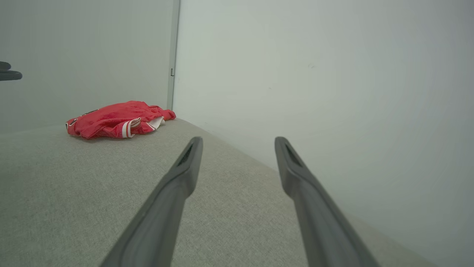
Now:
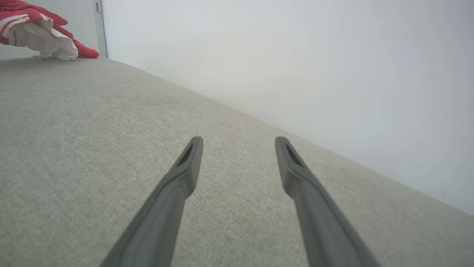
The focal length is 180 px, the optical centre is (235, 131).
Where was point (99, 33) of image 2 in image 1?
[167, 90]
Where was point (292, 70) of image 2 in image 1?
[344, 145]
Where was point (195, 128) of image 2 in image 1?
[267, 211]
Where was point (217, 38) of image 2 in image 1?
[272, 107]
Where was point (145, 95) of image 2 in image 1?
[219, 168]
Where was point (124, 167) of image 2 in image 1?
[224, 255]
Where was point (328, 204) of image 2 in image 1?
on the gripper
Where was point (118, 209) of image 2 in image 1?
out of view
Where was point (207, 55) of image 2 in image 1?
[260, 120]
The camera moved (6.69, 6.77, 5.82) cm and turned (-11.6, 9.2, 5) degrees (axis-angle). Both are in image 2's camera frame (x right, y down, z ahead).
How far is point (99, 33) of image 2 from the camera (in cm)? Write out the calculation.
Same point in image 1: (167, 90)
Lens distortion: too large to triangulate
Depth by eye ≈ 74.5 cm
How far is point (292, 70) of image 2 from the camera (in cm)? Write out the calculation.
Same point in image 1: (344, 145)
Lens distortion: small
With the camera's turn undone = (344, 145) rotated by (11.6, -9.2, -5) degrees = (308, 101)
Disparity in y = 101 - 70 = 31 px
Pixels from centre = 101 - 131 = -30 px
Depth = (focal length · move down - pixels from centre · move ahead) / disparity = (180 · 6.77 - (-30) · 5.82) / 31 = (1218.6 - (-174.6)) / 31 = 1393.2 / 31 = 44.9 cm
